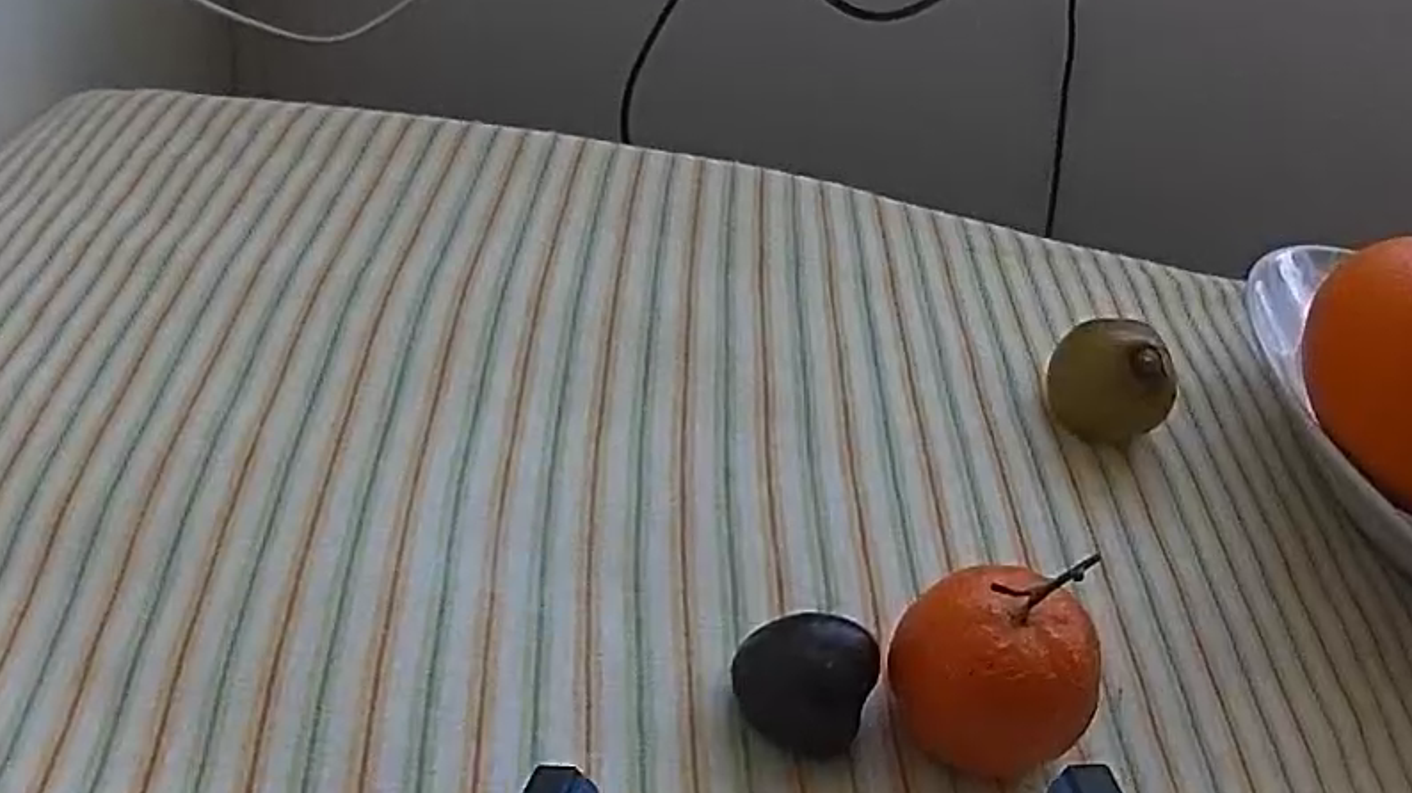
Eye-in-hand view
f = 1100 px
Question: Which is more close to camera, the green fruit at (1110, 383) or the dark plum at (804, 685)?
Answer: dark plum

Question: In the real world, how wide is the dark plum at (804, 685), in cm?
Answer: 2.4

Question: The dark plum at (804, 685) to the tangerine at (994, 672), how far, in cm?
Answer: 3.1

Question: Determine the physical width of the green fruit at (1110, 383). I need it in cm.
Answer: 3.4

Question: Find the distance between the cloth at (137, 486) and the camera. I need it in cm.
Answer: 18.6

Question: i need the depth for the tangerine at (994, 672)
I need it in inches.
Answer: 6.9

